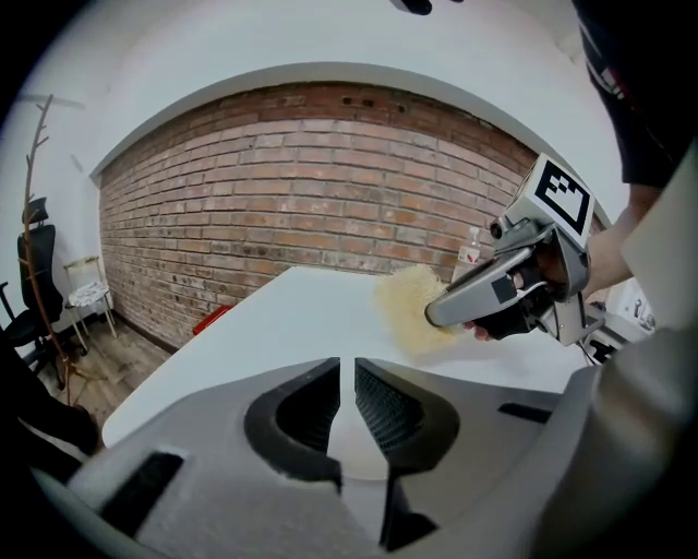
Looking at pixel (383, 330) and the red brick wall at (307, 197), the one further back is the red brick wall at (307, 197).
Measured from the camera, the red crate at (209, 319) is 0.525 m away.
The depth at pixel (323, 260) is 0.582 m.
Measured from the camera, pixel (315, 164) is 0.493 m away.
In this image, the depth of pixel (300, 305) is roughly 0.316 m.
